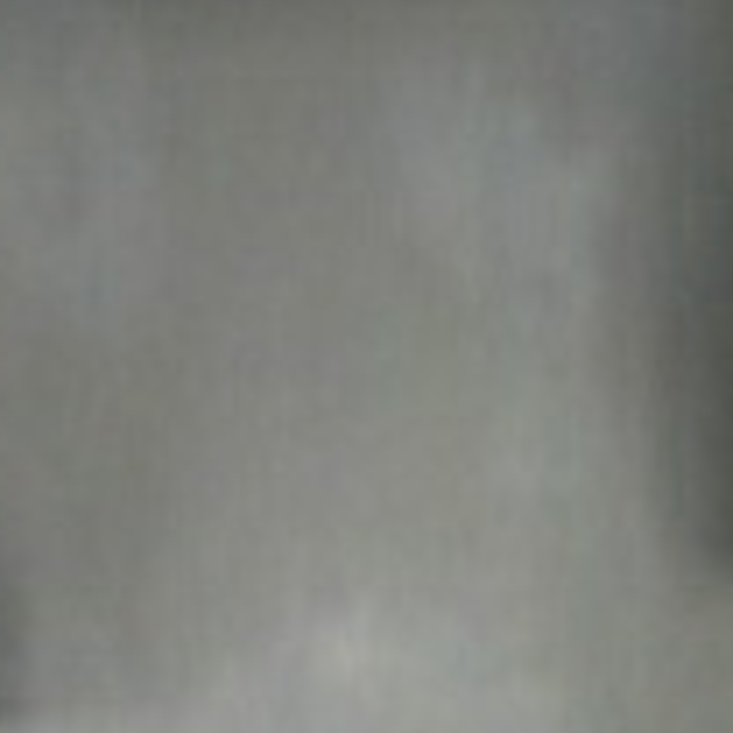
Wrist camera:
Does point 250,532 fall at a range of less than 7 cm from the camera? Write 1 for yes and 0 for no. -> 0
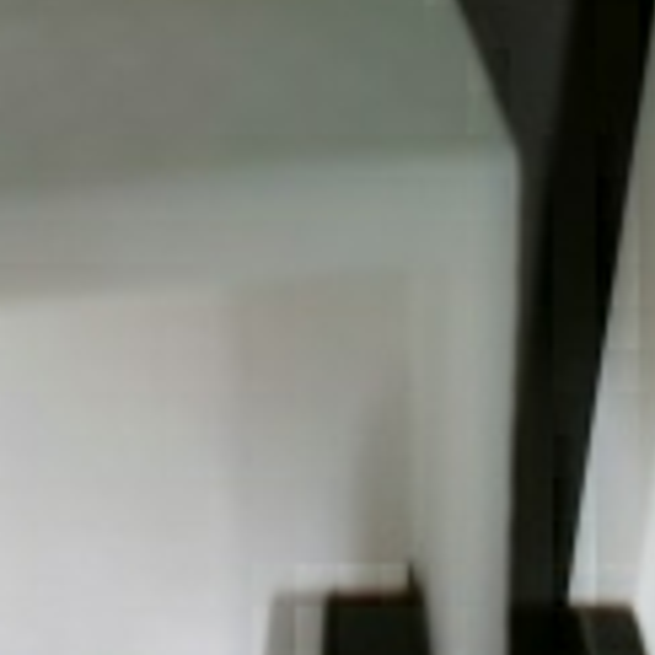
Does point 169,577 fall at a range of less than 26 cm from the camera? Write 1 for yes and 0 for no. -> 1
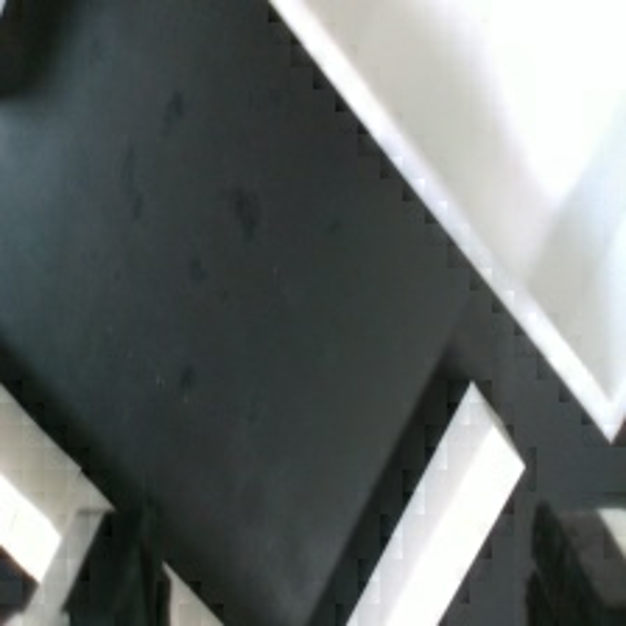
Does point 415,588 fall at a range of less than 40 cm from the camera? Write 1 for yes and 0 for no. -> 1
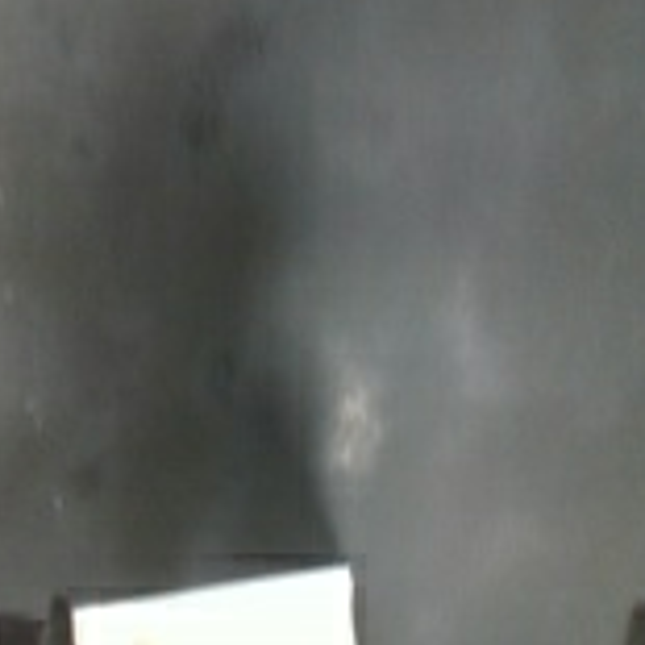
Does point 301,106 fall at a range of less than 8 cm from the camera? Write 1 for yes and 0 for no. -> 0
